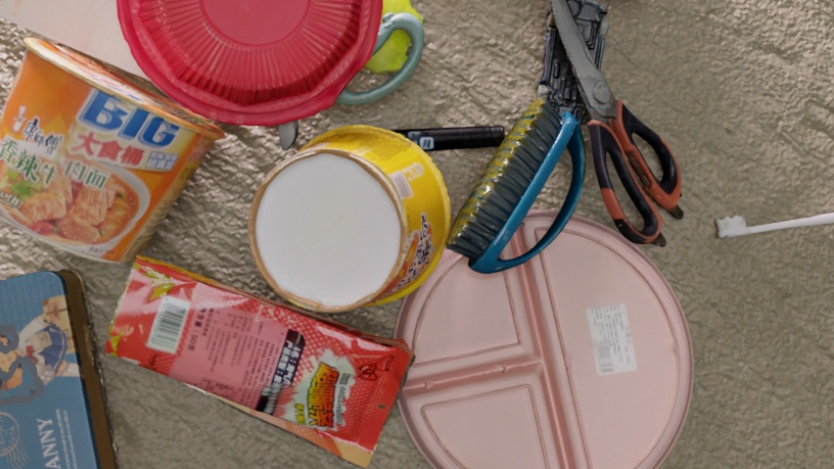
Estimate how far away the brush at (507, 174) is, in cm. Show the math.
Edges: (574, 115), (478, 272)
Actual size parallel to the image plane ~ 13.6 cm
Size in the image = sqrt((574 - 478)**2 + (272 - 115)**2) = 184 px
Focal length ~ 940 px
Distance = focal length * actual size / size in the image = 940 * 13.6 / 184 = 69.5 cm
